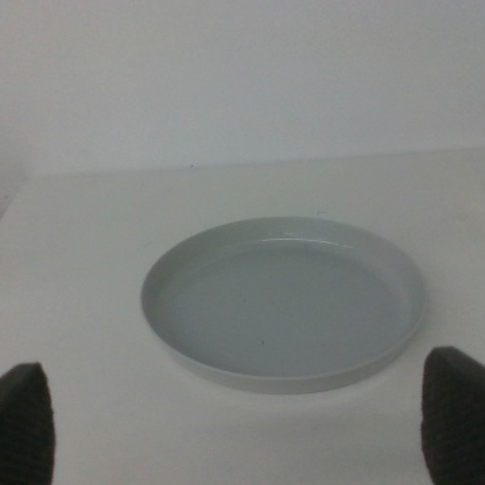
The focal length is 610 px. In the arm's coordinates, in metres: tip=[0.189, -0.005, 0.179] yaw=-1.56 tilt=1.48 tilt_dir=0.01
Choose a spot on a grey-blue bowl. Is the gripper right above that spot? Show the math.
Grey-blue bowl: pixel (284, 303)
Going straight down, the gripper lands: below the picture
Offset right in the picture ≈ 0.029 m
Offset up in the picture ≈ 0.252 m
Picture right, in the arm's axes = (cos(yaw), sin(yaw)) = (cos(-1.56), sin(-1.56)) = (0.011, -1.000)
Picture up, in the arm's axes = (-sin(yaw), cos(yaw)) = (1.000, 0.011)
Move = offset right × picture right + offset up × picture up = 0.029 × (0.011, -1.000) + 0.252 × (1.000, 0.011) = (0.252, -0.026) m
Goal = tip + move = (0.189, -0.005) + (0.252, -0.026) = (0.441, -0.031) m
Distance to move = √(0.252² + (-0.026)²) = 0.253 m
Lined up (within 0.02 m)? 0.253 ≥ 0.02, so no
